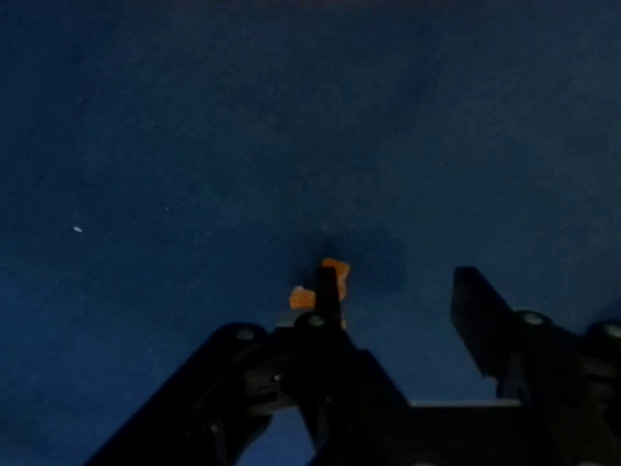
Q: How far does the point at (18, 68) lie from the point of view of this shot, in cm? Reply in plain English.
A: The distance from the camera to the point at (18, 68) is 16.2 centimeters.
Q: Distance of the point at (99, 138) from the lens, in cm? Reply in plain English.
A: The range from the camera to the point at (99, 138) is 17.0 centimeters.
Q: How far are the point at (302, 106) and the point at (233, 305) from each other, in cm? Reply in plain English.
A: distance from the point at (302, 106) to the point at (233, 305) is roughly 8.2 centimeters
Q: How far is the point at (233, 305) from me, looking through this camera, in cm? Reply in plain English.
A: The point at (233, 305) appears at a camera distance of 19.1 centimeters.
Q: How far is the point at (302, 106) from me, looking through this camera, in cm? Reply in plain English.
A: The camera is separated from the point at (302, 106) by 17.5 centimeters.
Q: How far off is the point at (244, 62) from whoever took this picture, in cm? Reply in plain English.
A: The depth of the point at (244, 62) is 16.9 centimeters.
